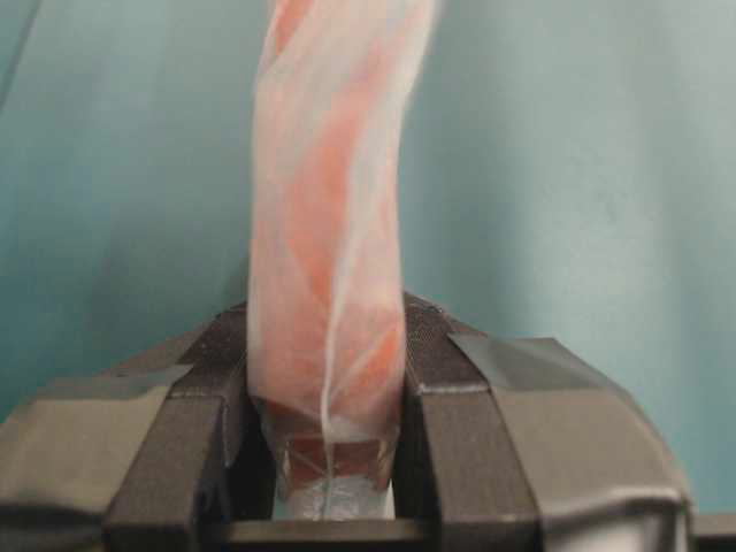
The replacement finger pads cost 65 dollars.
I'd like the distance from the camera to the surface at (487, 498). (in millimetres) Tell me briefly. Answer: Approximately 73 mm.
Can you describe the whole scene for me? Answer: Two dark gripper fingers, partly covered with grey tape, come in from the bottom of the view and close around a long, narrow bundle. The bundle looks like orange-pink contents inside a thin, cloudy plastic wrapping, and it extends up past the top edge. Behind it is a plain, slightly shiny blue-green surface.
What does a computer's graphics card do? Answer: It processes and produces the images that are shown on the screen.
Which is at a greater distance from the camera, the surface at (546, 491) or the surface at (308, 191)? Answer in a sentence. Answer: The surface at (308, 191) is further away.
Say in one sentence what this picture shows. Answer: A gripper with dark padded fingers is holding something orange-pink wrapped in thin, whitish plastic in front of a blue-green surface.
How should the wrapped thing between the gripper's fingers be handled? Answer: Grip it gently but securely, and keep it away from sharp edges so the thin wrapping doesn't tear.
From this vantage point, how far off is the bag at (329, 254), in millimetres? Tell me briefly. Answer: Close to 109 mm.
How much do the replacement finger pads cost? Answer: 65 dollars
Does the surface at (85, 515) sit beyond the 200 mm mark from the camera? Reply YES or NO. Answer: NO
